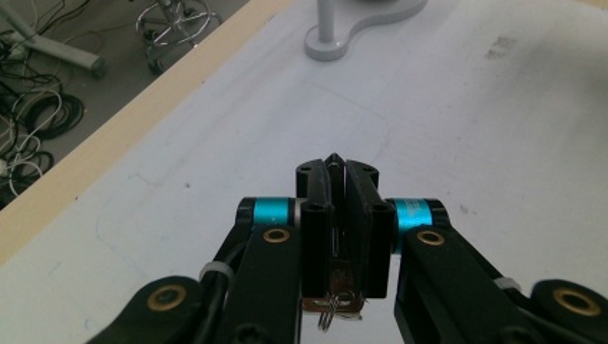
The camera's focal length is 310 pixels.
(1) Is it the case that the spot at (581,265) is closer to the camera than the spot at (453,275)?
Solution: no
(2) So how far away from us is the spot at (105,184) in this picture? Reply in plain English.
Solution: It's about 34.5 cm away.
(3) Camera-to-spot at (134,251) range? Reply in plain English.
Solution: The depth is 30.6 cm.
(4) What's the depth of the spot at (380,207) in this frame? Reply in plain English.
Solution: It's about 8.3 cm away.
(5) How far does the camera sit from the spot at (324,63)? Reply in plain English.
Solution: Somewhere near 40.8 cm.
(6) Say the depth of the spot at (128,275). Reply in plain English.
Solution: Approximately 29.5 cm.
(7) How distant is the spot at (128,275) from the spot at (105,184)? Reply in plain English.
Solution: Somewhere around 11.2 cm.
